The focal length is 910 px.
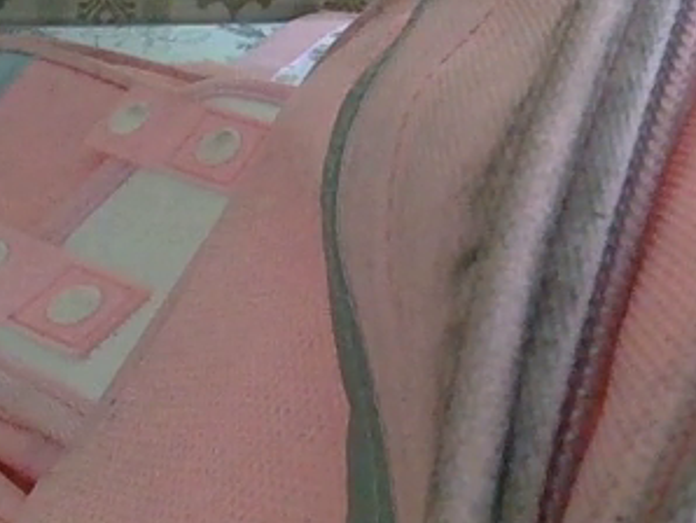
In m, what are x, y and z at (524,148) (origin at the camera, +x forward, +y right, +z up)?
(0.064, 0.013, 0.008)

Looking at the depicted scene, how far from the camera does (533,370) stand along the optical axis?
61 mm

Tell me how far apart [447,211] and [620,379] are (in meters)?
0.02

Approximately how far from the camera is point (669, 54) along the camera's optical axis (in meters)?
0.07

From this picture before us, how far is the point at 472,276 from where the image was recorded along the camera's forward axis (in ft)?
0.21

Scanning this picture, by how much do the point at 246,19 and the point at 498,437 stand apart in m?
0.50

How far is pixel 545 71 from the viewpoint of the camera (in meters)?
0.07

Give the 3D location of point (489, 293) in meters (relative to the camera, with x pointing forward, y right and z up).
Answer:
(0.062, 0.010, -0.002)

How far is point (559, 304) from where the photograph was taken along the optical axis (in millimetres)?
62

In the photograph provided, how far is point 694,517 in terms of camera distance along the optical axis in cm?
4.9

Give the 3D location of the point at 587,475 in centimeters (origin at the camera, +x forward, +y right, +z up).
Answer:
(5.7, 1.5, -1.4)

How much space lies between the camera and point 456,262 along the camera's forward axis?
0.07 meters

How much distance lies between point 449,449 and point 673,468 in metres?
0.01

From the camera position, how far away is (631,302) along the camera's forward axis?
61 mm

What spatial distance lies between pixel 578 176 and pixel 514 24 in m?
0.02

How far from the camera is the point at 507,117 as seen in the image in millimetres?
68

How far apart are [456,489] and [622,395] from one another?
0.042ft
